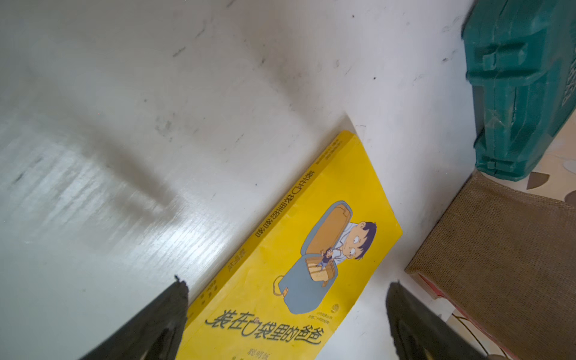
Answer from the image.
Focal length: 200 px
If a marble started at the green plastic tool case near column 519, row 35 and rolled straight toward the right edge of the photo, would it cross the photo's centre line? Answer: no
Is the green plastic tool case near column 519, row 35's pixel x-coordinate greater than half the image width? Answer: yes
